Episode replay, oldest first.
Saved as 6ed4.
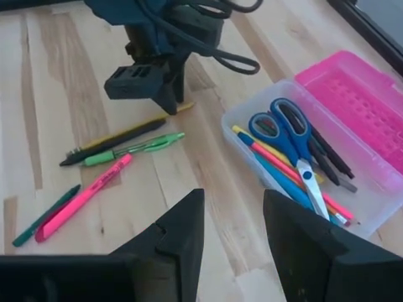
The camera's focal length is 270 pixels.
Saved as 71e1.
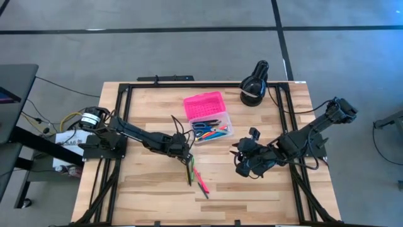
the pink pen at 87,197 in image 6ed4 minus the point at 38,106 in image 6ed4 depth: -71 millimeters
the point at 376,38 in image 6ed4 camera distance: 489 millimeters
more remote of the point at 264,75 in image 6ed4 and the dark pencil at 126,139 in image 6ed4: the point at 264,75 in image 6ed4
